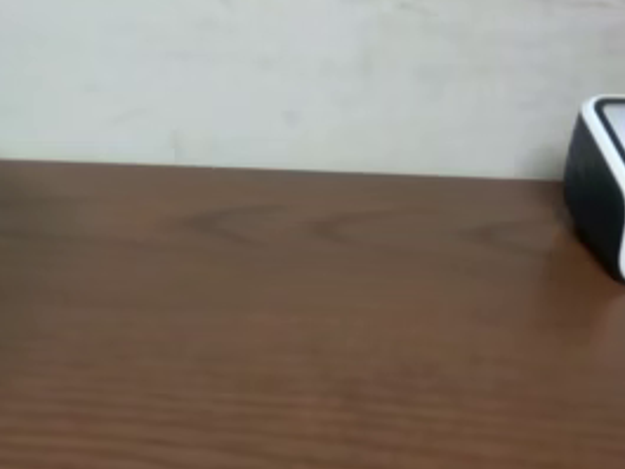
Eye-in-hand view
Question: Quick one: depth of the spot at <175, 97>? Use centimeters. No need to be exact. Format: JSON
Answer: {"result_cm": 58}

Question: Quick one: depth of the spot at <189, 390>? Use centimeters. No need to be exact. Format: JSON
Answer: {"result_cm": 37}

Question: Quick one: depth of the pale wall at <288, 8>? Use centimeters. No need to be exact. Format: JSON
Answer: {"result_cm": 56}

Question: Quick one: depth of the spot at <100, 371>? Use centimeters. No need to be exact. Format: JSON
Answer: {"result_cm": 38}

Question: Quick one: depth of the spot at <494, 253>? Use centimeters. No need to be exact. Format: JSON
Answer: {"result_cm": 51}

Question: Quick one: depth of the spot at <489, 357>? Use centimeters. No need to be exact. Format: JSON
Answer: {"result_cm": 41}

